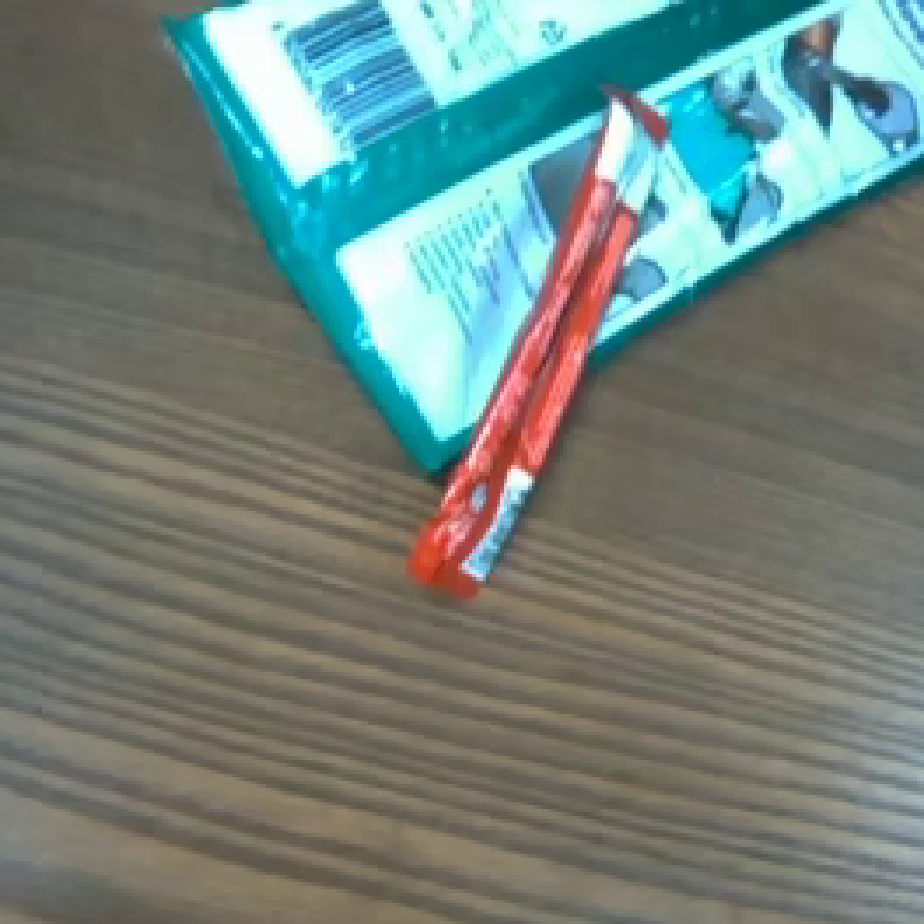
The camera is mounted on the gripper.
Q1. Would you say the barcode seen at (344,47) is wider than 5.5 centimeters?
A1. No

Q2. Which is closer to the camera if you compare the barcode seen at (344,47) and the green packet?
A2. The barcode

